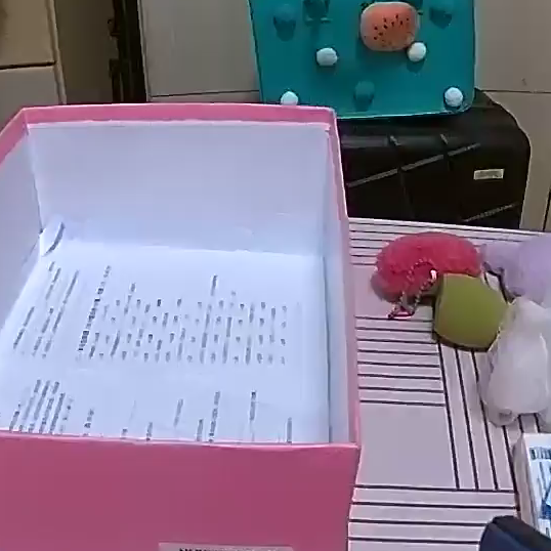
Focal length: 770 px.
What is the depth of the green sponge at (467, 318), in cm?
44.3
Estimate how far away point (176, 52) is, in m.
1.125
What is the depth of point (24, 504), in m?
0.268
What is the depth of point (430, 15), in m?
0.905
